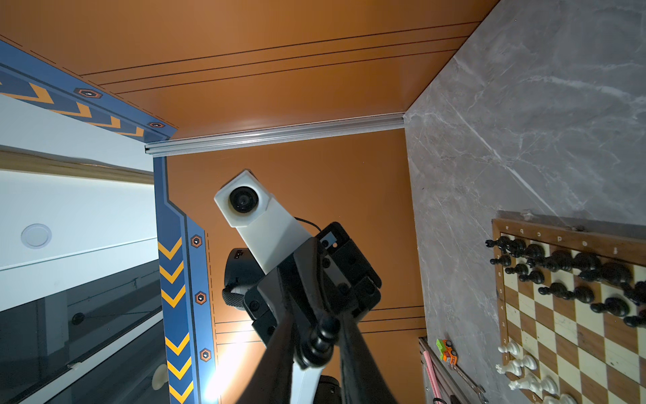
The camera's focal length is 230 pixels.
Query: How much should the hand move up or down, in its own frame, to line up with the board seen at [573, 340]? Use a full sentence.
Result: The TCP, moving up or down in the gripper frame to center on the board seen at [573, 340], needs to go 16.5 cm down.
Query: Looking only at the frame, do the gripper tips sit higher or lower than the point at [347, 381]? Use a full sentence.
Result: The gripper tips are higher in the frame.
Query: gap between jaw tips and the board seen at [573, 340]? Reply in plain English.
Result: Distance from the fingertips to the board seen at [573, 340]: 35.2 cm.
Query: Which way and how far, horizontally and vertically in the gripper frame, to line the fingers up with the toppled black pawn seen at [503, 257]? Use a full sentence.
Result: The alignment correction needed for the toppled black pawn seen at [503, 257] in the gripper frame is 29.0 cm to the right and 14.5 cm down.
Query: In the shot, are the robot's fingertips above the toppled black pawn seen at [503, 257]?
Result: No.
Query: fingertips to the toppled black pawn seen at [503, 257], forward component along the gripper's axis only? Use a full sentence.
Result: In the pointing direction, the distance still to close between the jaws and the toppled black pawn seen at [503, 257] is 20.3 cm.
